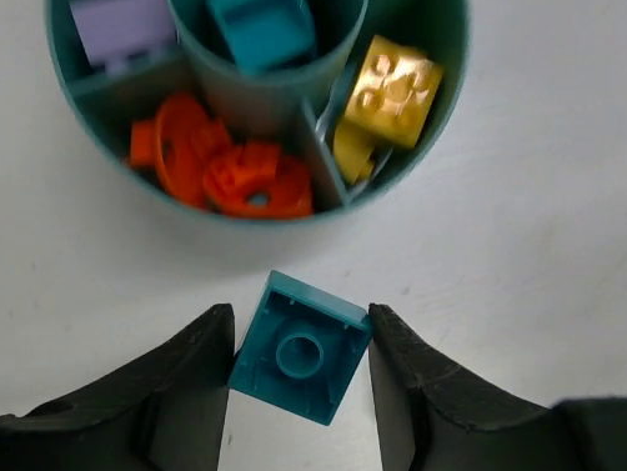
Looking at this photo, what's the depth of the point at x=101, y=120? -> 18.9 centimetres
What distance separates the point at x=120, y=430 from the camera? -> 6.5 centimetres
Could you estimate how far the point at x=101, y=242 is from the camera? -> 25.8 centimetres
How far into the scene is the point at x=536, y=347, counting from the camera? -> 28.0 centimetres
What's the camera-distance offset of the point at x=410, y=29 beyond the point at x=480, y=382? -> 13.4 centimetres
